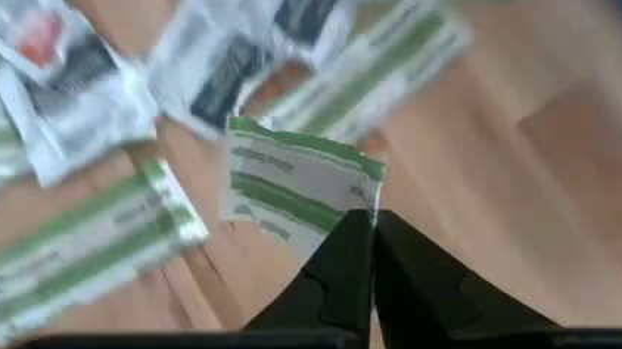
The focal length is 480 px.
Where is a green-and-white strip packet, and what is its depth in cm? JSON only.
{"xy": [130, 227], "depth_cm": 17.7}
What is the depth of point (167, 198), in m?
0.179
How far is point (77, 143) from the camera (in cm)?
18.1
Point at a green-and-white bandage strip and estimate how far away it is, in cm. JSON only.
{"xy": [398, 55], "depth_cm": 18.7}
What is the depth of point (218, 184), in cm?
18.0
